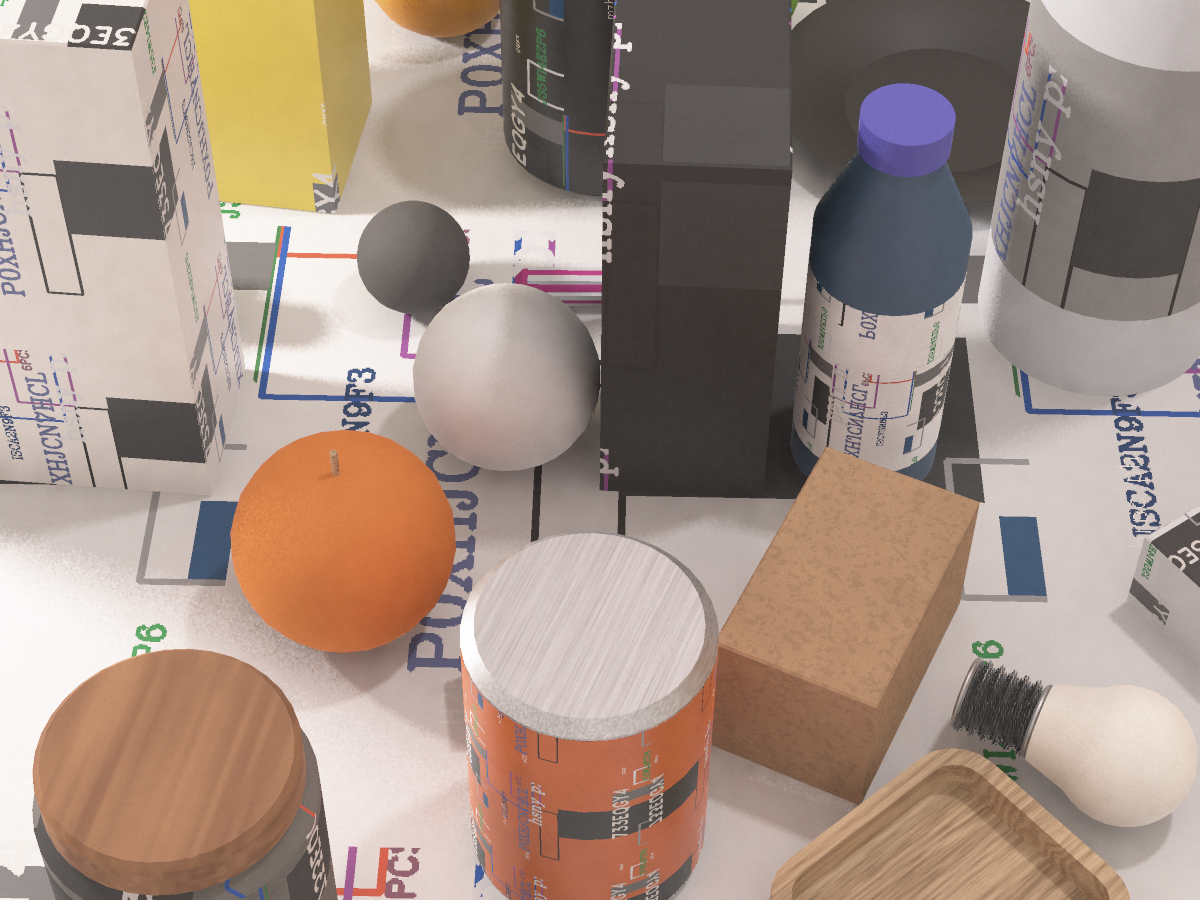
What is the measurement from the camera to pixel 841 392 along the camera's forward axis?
807mm

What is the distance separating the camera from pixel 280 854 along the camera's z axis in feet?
2.065

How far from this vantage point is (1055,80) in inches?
31.19

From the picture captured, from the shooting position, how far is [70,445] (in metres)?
0.829

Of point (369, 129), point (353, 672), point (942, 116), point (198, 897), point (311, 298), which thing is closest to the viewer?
point (198, 897)

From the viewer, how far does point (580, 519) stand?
2.750ft

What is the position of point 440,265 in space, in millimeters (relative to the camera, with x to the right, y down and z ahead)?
(-59, -69, 877)

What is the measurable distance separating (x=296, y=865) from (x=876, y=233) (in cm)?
27.7

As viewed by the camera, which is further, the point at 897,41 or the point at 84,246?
the point at 897,41

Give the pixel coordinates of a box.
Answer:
(693, 242)

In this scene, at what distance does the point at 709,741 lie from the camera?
69.8cm

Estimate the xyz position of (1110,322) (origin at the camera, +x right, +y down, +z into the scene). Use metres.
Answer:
(0.184, -0.046, 0.850)

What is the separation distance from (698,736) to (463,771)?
0.385 ft

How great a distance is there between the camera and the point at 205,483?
0.838m

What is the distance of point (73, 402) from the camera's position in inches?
31.96

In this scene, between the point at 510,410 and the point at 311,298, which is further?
the point at 311,298

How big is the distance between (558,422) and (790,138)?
0.140 m

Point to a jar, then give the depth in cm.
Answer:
(180, 786), 62.3 cm

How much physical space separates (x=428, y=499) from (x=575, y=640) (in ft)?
0.395
